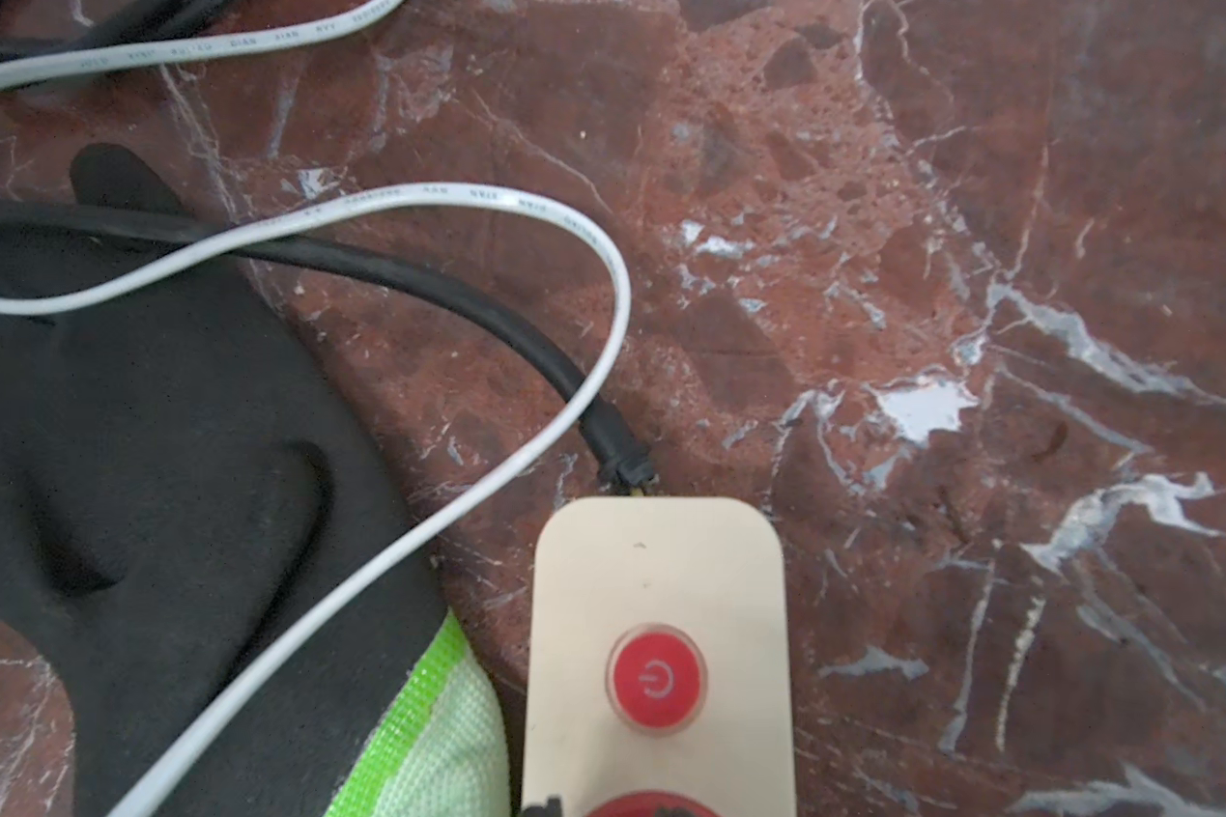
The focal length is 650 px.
Coming at the black glove from the same side as the red button at (x=657, y=668): is that the right or left in the camera image?
Right.
Does nudging the black glove on its left side, as the camera sees it, move it closer or farther, relative to the red button at (x=657, y=668)?
Closer.
If the items were numbered upward starting from the bottom of the picture, which of the black glove or the red button at (x=657, y=668) gets the larger number?
The black glove.
